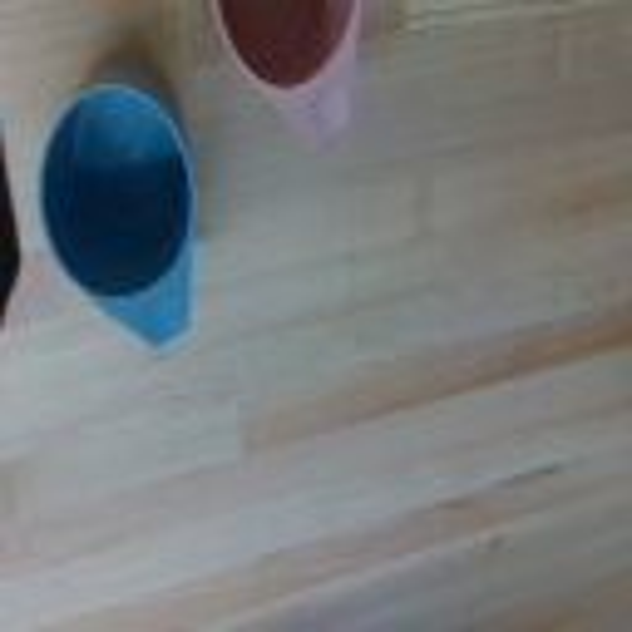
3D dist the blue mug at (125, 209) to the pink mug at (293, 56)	5.7 inches
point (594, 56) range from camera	19.2 inches
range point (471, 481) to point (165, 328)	12.6 inches
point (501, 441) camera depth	21.9 inches
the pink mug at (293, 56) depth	15.0 inches
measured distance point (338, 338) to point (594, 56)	10.4 inches
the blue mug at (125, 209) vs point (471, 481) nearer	the blue mug at (125, 209)
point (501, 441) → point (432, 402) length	3.1 inches
